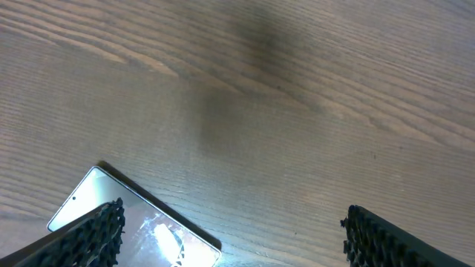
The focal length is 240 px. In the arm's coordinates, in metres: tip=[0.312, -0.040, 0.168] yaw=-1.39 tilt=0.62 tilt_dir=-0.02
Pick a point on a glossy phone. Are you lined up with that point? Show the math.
Glossy phone: pixel (134, 230)
Where the gripper would land if it went straight down: (216, 187)
Error right in the picture ≈ -0.082 m
Error up in the picture ≈ -0.044 m
Picture right, in the arm's axes = (cos(yaw), sin(yaw)) = (cos(-1.39), sin(-1.39)) = (0.180, -0.984)
Picture up, in the arm's axes = (-sin(yaw), cos(yaw)) = (0.984, 0.180)
Move = error right × picture right + error up × picture up = -0.082 × (0.180, -0.984) + (-0.044) × (0.984, 0.180) = (-0.058, 0.073) m
New position = tip + move = (0.312, -0.040) + (-0.058, 0.073) = (0.254, 0.033) m
Length of the move = √((-0.058)² + 0.073²) = 0.093 m
Lined up (within 0.02 m)? 0.093 ≥ 0.02, so no
